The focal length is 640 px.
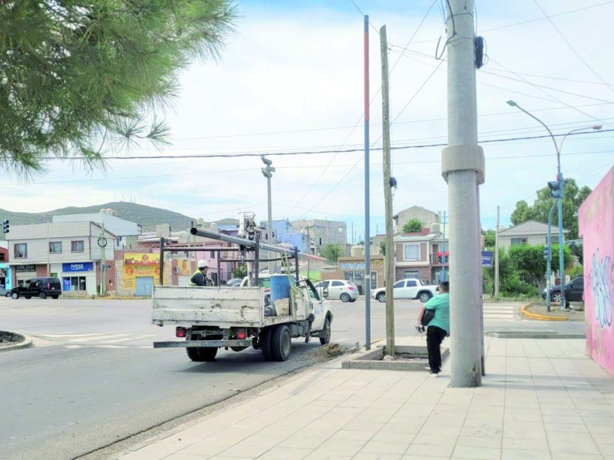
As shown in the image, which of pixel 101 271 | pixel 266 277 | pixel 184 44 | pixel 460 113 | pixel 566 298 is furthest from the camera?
pixel 101 271

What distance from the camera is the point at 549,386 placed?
8709mm

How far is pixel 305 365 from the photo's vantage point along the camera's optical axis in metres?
12.6

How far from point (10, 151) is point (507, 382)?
709 cm

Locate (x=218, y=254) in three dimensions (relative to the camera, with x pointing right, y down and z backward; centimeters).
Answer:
(-207, 58, -1492)

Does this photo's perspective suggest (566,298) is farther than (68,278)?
No

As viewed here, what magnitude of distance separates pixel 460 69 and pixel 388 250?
457cm

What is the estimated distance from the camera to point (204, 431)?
21.7 feet

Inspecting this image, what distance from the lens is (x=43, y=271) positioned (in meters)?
70.6

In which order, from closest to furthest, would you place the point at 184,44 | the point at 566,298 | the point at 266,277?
the point at 184,44 → the point at 266,277 → the point at 566,298

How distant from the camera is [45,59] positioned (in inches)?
187

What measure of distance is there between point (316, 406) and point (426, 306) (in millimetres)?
3047

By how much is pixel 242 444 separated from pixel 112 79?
11.4ft

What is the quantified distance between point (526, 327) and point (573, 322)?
4.19 meters

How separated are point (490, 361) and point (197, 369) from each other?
5526mm

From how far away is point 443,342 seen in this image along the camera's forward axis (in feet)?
47.1

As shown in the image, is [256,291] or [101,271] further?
[101,271]

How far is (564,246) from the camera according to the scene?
60.3 m

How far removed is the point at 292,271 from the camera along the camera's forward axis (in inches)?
572

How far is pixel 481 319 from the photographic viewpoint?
31.7ft

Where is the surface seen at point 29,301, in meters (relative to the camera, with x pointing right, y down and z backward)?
(-19.39, 5.03, -44.73)

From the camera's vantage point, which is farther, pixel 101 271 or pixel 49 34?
pixel 101 271

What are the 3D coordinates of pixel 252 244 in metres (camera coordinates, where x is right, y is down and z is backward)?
(-1.06, 0.28, -12.49)
